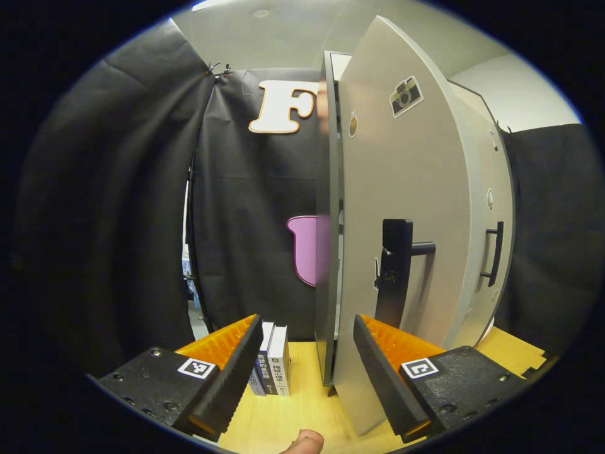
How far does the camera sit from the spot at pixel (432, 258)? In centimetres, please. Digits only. 13.0
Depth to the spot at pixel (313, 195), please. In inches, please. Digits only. 26.3
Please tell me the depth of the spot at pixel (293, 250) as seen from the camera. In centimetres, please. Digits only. 69.5
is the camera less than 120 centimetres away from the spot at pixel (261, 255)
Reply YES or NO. YES
